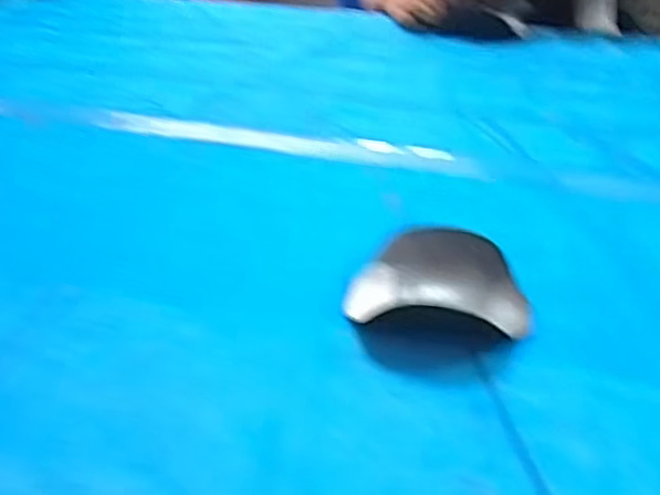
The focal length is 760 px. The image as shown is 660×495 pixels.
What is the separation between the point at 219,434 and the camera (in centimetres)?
51.3

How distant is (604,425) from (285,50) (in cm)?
75.9

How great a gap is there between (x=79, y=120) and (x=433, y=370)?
0.62 m

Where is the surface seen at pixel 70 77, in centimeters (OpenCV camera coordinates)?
(-36.3, -23.7, 105.4)

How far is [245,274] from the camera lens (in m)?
0.66

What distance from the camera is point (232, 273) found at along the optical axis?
66.2 cm

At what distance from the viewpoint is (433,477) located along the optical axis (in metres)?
0.48

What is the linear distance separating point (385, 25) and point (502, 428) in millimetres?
846

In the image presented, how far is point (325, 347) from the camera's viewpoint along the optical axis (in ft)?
1.88

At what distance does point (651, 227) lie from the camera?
27.64 inches

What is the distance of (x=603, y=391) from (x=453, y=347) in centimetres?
10.8

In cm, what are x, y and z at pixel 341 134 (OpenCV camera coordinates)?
(1.3, -13.5, 90.4)

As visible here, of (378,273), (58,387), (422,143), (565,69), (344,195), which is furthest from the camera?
(565,69)

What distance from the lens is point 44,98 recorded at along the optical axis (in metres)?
1.01

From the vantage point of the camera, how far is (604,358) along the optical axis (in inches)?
22.08

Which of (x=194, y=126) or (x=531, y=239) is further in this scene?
(x=194, y=126)

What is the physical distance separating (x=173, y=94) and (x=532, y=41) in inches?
20.85

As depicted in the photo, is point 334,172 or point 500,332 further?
point 334,172

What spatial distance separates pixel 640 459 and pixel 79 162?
2.185ft

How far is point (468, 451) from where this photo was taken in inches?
19.45

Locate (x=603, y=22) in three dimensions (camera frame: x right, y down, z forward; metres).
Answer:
(0.482, -0.397, 1.343)

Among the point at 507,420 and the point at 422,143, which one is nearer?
the point at 507,420

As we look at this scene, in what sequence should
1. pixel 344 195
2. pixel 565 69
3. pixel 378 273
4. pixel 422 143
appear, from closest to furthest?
1. pixel 378 273
2. pixel 344 195
3. pixel 422 143
4. pixel 565 69
